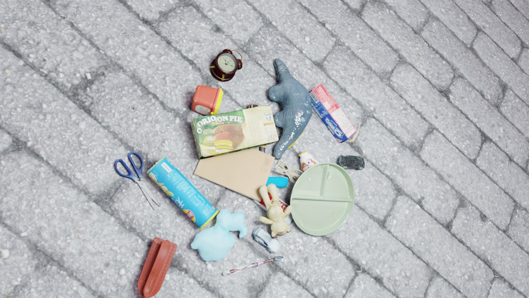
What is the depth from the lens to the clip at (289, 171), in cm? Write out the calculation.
Opposite edges: (276, 163), (300, 175)
True span across the view ≈ 8.2 cm
Span in the image = √((300 - 276)² + (175 - 163)²) = 27 px
Focal length ≈ 380 px
Distance = focal length × true span / span in the image = 380 × 8.2 / 27 = 115.4 cm
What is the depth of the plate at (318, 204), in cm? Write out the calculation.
Opposite edges: (322, 163), (322, 235)
True span across the view ≈ 22.2 cm
Span in the image = 235 - 163 = 72 px
Distance = focal length × true span / span in the image = 380 × 22.2 / 72 = 117.2 cm
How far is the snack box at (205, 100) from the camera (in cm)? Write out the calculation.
Opposite edges: (210, 87), (203, 115)
True span across the view ≈ 8.6 cm
Span in the image = √((210 - 203)² + (115 - 87)²) = 29 px
Distance = focal length × true span / span in the image = 380 × 8.6 / 29 = 112.7 cm
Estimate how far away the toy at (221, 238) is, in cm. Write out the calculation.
Opposite edges: (242, 212), (200, 255)
True span across the view ≈ 16.8 cm
Span in the image = √((242 - 200)² + (255 - 212)²) = 60 px
Distance = focal length × true span / span in the image = 380 × 16.8 / 60 = 106.4 cm
